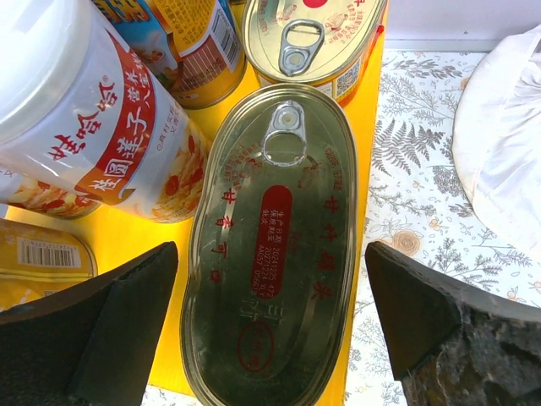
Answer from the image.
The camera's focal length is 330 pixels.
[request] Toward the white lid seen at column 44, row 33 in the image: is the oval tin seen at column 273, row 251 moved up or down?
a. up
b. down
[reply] a.
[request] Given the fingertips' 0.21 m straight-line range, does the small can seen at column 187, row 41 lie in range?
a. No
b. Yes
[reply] b.
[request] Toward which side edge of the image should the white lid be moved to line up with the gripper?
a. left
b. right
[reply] b.
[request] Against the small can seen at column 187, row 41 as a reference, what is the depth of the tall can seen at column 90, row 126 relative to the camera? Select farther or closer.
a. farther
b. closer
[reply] b.
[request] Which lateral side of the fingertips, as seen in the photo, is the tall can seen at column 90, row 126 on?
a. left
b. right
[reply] a.
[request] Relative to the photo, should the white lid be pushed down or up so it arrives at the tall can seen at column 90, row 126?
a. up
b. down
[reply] b.
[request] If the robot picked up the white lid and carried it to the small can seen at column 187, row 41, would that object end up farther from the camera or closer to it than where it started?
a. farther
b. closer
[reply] a.
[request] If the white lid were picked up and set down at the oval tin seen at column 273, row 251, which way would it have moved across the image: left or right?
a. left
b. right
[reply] b.
